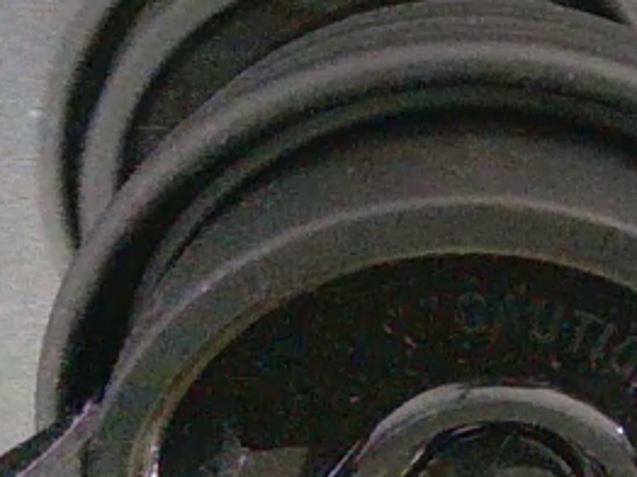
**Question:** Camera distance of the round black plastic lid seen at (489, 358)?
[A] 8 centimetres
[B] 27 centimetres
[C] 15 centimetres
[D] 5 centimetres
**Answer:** A

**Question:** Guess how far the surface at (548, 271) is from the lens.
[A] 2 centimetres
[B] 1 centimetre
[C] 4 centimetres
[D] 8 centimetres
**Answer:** D

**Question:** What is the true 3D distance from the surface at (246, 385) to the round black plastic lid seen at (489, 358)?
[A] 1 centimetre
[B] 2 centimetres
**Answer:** B

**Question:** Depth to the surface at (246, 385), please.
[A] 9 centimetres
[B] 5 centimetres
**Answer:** A

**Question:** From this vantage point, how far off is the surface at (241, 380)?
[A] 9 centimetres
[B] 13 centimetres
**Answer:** A

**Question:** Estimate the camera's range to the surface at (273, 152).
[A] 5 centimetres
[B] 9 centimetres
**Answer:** B

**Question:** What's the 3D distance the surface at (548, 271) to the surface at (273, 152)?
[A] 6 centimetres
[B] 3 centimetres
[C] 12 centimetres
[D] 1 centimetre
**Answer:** B

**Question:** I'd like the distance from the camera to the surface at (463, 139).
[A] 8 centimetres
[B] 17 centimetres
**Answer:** A

